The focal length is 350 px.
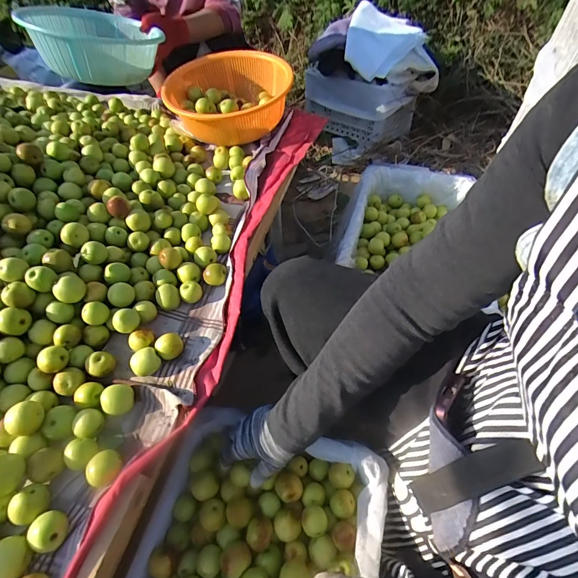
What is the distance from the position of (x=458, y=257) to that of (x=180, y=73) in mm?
790

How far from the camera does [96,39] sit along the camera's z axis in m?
0.62

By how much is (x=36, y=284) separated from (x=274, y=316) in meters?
0.30

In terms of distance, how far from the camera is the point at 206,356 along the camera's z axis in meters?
0.45

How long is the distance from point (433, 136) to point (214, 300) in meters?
1.40

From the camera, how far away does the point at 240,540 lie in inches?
17.28

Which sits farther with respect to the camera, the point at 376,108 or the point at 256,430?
the point at 376,108

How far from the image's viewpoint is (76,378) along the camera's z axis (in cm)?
41.2

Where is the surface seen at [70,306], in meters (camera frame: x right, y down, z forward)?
(-0.278, 0.023, 0.446)

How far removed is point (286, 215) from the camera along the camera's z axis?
3.774ft

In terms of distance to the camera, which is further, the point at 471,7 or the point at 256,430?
the point at 471,7

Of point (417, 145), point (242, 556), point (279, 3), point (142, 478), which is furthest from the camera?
point (279, 3)

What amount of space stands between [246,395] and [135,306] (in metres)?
0.40

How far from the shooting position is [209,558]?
1.398 feet

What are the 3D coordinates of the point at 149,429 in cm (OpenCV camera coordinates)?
(-15.9, 16.0, 39.9)

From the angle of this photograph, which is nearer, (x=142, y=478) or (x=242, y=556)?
(x=142, y=478)

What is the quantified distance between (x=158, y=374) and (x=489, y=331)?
1.315ft

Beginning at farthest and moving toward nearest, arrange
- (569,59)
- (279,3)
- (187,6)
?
(279,3) → (187,6) → (569,59)

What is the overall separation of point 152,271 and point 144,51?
48.8 cm

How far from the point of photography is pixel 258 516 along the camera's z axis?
45.4 cm

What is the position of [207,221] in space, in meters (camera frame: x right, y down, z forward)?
(-0.138, -0.113, 0.592)

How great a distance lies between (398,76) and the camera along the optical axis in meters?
1.29

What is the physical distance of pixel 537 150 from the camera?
227 mm
